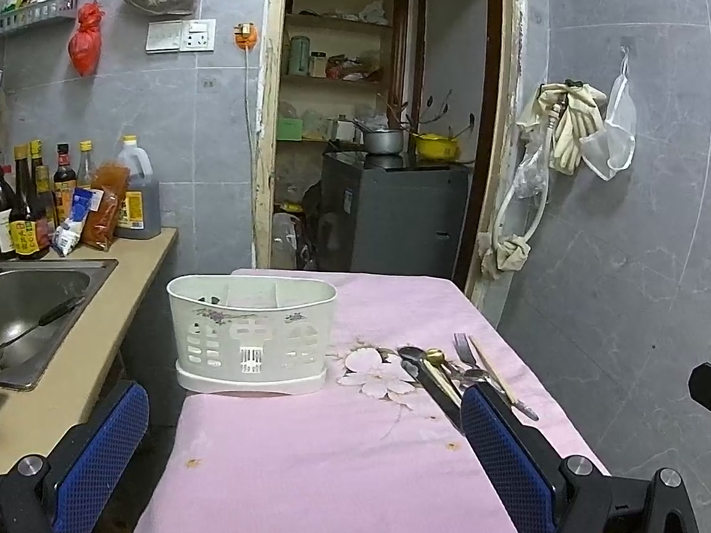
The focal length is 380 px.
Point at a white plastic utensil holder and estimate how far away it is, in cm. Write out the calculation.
Location: (250, 336)
Opposite edges: (174, 333), (331, 333)
Apparent size = 331 - 174 = 157 px
True size: about 17.8 cm
Distance from the camera = focal length * true size / apparent size = 380 * 17.8 / 157 = 43.1 cm
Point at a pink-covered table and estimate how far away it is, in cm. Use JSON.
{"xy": [311, 493], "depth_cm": 30.9}
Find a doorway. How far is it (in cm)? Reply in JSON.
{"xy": [386, 92], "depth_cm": 204.5}
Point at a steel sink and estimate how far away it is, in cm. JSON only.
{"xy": [15, 309], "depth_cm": 66.8}
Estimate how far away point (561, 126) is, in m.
0.774
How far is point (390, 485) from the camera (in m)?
0.318
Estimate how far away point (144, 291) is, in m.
0.646
